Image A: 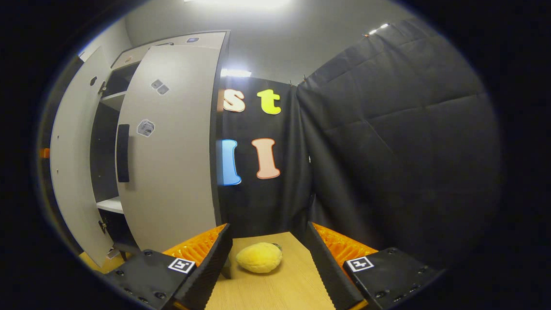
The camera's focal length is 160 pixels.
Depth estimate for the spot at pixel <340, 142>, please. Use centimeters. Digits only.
86.7
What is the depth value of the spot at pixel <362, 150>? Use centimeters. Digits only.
72.5
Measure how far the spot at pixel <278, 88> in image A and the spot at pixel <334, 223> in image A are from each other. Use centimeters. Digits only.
128.9
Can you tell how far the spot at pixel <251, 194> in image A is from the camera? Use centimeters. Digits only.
99.3
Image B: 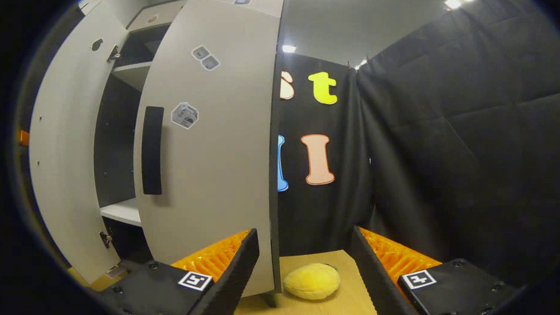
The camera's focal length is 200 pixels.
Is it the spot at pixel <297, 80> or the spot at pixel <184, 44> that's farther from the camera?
spot at pixel <297, 80>
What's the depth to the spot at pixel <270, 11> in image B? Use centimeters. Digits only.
38.5
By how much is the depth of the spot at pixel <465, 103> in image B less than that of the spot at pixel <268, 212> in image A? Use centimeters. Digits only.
56.6
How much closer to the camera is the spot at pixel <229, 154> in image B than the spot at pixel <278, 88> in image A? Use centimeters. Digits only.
90.6
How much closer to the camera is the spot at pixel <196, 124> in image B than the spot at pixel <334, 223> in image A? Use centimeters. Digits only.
53.7
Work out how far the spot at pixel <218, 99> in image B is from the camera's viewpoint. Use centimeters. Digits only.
34.8
